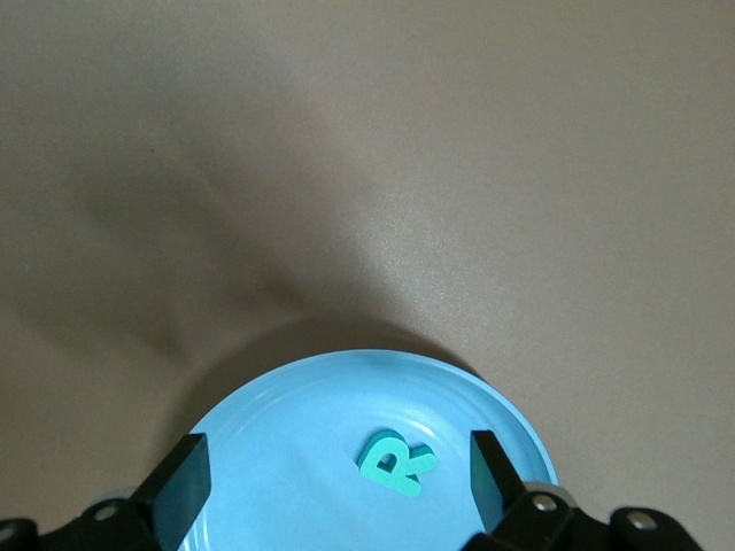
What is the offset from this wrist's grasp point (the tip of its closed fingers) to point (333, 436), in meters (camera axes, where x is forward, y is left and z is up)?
(0.055, 0.007, -0.019)

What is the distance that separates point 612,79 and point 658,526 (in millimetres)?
199

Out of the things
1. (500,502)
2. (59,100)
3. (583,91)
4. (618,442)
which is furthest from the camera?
(618,442)

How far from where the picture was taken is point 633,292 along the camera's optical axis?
23.0cm

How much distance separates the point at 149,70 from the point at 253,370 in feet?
0.463

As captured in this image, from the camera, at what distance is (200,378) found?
0.691 ft

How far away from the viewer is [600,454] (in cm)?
24.2

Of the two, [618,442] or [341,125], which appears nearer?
[341,125]

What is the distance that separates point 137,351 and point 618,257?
0.790 feet

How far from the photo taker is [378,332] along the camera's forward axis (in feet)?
0.714

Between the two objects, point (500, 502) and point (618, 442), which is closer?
point (500, 502)

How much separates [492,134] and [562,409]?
0.147 metres

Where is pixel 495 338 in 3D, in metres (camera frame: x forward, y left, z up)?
(0.225, -0.063, -0.031)

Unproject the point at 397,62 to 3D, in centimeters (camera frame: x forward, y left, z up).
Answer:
(20.1, -1.3, 9.7)

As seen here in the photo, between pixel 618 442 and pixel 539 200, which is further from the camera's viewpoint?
pixel 618 442

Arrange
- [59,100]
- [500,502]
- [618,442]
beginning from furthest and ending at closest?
[618,442], [59,100], [500,502]

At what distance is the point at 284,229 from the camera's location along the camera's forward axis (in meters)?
0.205

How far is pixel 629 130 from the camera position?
0.712ft

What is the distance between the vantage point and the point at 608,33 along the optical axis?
209mm

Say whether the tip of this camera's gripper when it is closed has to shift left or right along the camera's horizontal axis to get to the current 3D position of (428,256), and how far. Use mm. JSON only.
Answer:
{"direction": "right", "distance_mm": 39}

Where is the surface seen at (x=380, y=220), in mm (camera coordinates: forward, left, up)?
(210, -5, 27)

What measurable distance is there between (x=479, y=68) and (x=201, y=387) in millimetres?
199

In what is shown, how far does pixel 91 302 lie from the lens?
0.200 m

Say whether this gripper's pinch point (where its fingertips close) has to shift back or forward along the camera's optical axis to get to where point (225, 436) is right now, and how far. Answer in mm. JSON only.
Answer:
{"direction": "forward", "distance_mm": 42}

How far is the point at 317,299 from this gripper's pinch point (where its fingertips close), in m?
0.070

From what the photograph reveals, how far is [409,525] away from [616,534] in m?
0.159

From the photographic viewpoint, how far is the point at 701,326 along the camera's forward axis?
23.7cm
